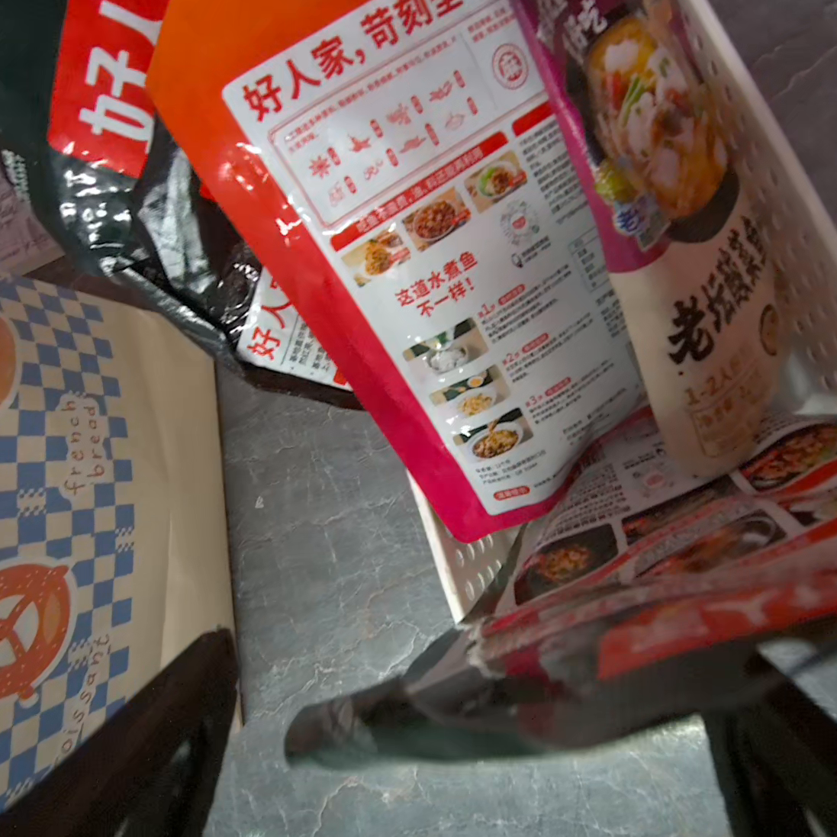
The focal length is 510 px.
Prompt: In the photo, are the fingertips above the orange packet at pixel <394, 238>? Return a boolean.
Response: false

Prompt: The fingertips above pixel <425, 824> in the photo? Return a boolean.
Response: true

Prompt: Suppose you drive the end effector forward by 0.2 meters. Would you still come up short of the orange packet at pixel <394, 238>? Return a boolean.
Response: false

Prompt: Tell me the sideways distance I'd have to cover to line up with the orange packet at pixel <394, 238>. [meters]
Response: left: 0.026

